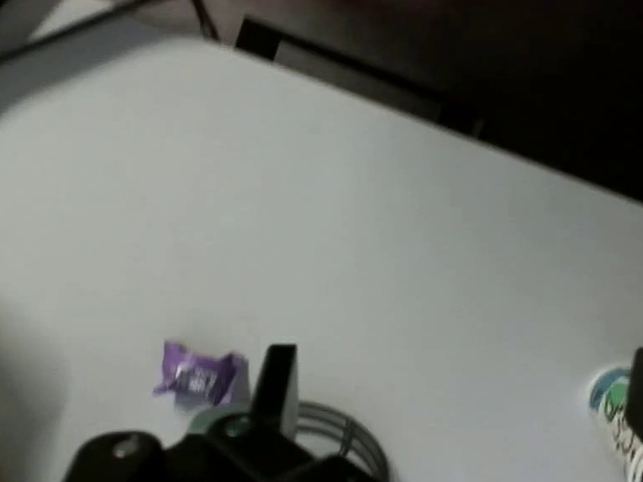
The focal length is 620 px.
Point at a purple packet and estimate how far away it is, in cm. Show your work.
Location: (197, 374)
Opposite edges: (161, 367), (235, 381)
Size in pixels = sqrt((235 - 161)**2 + (381 - 367)**2) = 75 px
Physical size ~ 5.8 cm
Depth = focal length * physical size / size in pixels = 620 * 5.8 / 75 = 47.9 cm
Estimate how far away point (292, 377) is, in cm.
14.3
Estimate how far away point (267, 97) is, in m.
0.435
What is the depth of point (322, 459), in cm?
9.8
